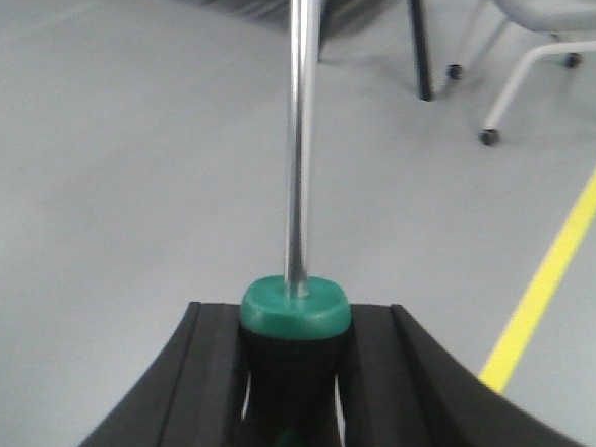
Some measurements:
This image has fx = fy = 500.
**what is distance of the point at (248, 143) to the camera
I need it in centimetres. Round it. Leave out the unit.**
184

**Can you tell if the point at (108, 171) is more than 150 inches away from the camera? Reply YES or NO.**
NO

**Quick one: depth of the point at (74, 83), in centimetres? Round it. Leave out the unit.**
214

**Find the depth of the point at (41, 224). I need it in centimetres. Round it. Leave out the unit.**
158

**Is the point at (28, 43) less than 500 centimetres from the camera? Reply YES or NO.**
YES

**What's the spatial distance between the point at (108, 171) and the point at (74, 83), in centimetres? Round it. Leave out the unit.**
64

